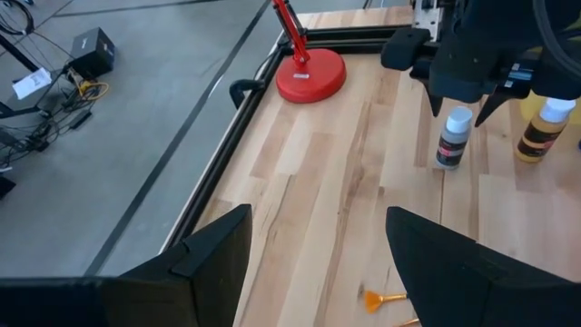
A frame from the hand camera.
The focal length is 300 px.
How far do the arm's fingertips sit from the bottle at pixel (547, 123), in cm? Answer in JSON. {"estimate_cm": 38.9}
